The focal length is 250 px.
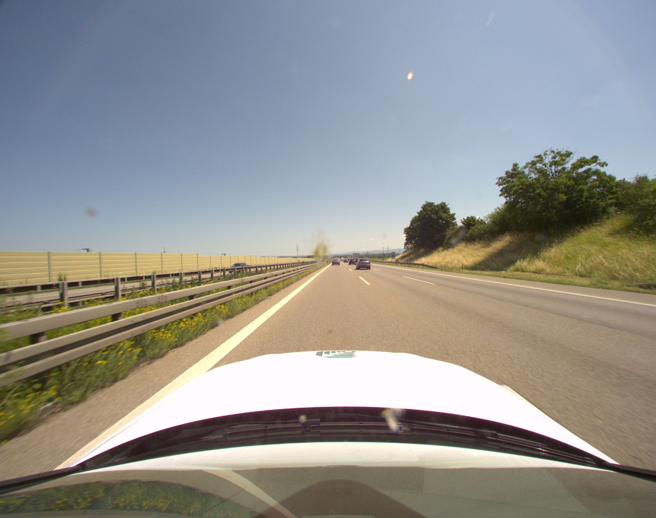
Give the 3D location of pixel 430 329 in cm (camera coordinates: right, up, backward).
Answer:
(204, -150, -513)

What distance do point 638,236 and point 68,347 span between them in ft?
89.5

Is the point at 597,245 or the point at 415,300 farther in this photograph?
the point at 597,245

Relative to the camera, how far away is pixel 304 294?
1071 centimetres

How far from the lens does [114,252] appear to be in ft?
101

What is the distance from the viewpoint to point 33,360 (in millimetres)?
2506

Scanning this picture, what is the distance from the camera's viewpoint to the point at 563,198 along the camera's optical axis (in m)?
22.4

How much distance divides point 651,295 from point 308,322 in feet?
42.2

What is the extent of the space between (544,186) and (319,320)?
29195 millimetres

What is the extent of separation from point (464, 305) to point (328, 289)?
20.9 feet

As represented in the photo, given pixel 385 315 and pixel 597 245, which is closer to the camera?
pixel 385 315

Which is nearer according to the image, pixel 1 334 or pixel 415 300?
pixel 1 334

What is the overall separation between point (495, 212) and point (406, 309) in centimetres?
3647

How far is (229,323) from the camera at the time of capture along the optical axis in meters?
5.87

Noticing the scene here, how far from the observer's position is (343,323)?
5709mm

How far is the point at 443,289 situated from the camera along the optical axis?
11.7m

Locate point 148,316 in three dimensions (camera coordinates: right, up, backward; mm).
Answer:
(-3054, -966, -4077)

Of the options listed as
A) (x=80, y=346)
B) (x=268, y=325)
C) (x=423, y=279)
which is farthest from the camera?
(x=423, y=279)

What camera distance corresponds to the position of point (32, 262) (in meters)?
22.4

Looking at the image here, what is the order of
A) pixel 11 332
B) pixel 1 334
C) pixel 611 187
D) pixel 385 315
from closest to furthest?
pixel 11 332, pixel 1 334, pixel 385 315, pixel 611 187

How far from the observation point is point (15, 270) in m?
21.1

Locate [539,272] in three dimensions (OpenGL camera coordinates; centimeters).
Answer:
(1618, -111, -1918)

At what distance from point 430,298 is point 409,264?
3813cm
